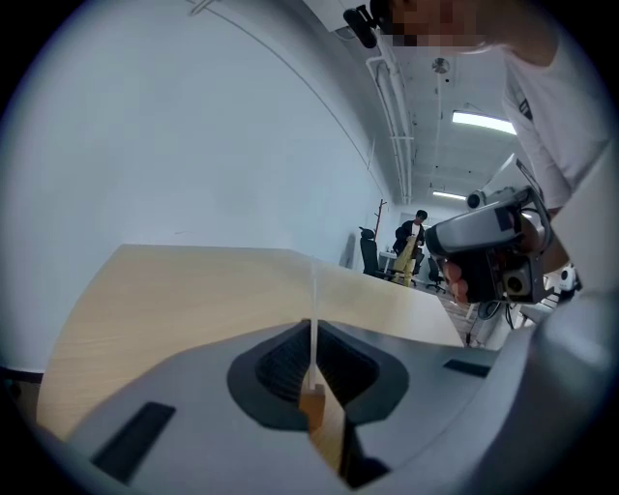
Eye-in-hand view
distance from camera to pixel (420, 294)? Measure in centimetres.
53.1 centimetres from the camera.
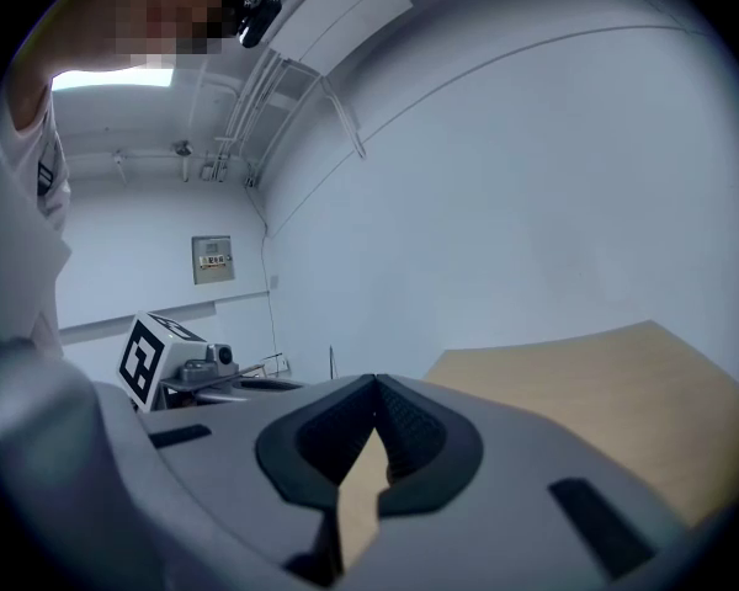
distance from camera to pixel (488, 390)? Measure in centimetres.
48.6 centimetres from the camera.
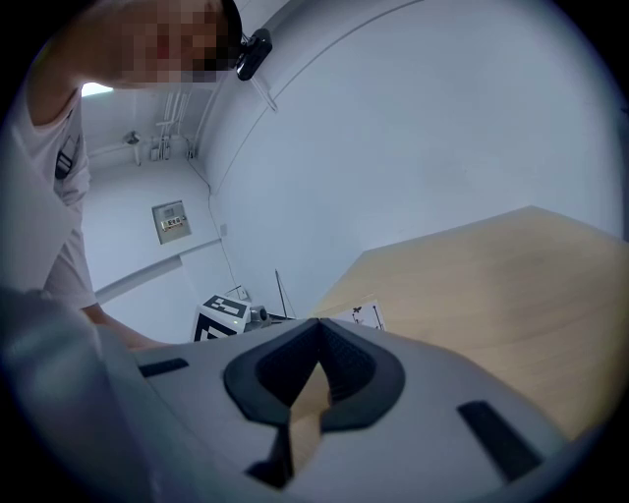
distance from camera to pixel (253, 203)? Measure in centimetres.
138.5 centimetres from the camera.
